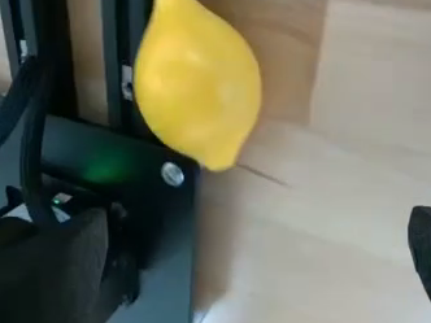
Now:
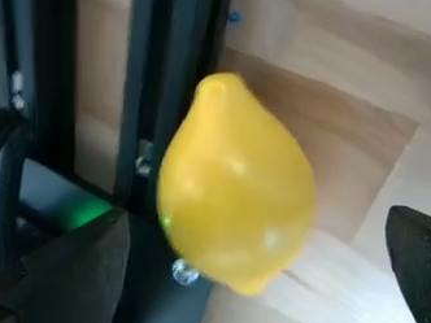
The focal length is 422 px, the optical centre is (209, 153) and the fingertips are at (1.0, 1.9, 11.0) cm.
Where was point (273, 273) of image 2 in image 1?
[238, 144]
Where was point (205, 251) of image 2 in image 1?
[182, 130]
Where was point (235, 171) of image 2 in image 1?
[193, 60]
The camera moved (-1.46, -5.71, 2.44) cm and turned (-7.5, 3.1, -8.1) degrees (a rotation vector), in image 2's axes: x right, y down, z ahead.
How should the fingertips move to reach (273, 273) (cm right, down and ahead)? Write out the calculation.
Same point in image 1: (238, 144)
Lens distortion: small
With the camera's turn undone = (238, 144) rotated by (7.5, -3.1, 8.1) degrees = (220, 91)
Disparity in y = 91 − 273 = -182 px
Pixels from centre = 91 − 153 = -62 px
Depth = (focal length × move down − pixels from centre × move ahead) / disparity = (422 × (-5.71) − (-62) × 2.44) / (-182) = (-2409.62 − (-151.28)) / (-182) = -2258.34 / (-182) = 12.4 cm
Right of the camera = (x − centre x) × depth / focal length = (273 − 209) × 12.4 / 422 = 1.9 cm
Down from the camera = (y − centre y) × depth / focal length = (273 − 153) × 12.4 / 422 = 3.5 cm
From the fingertips = (right, down, depth) − fingertips = (1.9, 3.5, 12.4) − (1.0, 1.9, 11.0) = (0.9, 1.6, 1.4) cm
Between the fingers? no
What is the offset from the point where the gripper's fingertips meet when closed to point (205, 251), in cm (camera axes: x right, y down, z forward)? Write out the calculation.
Same point in image 1: (182, 130)
Lens distortion: small
With the camera's turn undone = (182, 130) rotated by (7.5, -3.1, 8.1) degrees = (166, 68)
Disparity in y = 68 − 251 = -183 px
Pixels from centre = 68 − 153 = -85 px
Depth = (focal length × move down − pixels from centre × move ahead) / disparity = (422 × (-5.71) − (-85) × 2.44) / (-183) = (-2409.62 − (-207.4)) / (-183) = -2202.22 / (-183) = 12.0 cm
Right of the camera = (x − centre x) × depth / focal length = (205 − 209) × 12.0 / 422 = -0.1 cm
Down from the camera = (y − centre y) × depth / focal length = (251 − 153) × 12.0 / 422 = 2.8 cm
From the fingertips = (right, down, depth) − fingertips = (-0.1, 2.8, 12.0) − (1.0, 1.9, 11.0) = (-1.1, 0.9, 1.0) cm
Between the fingers? maybe
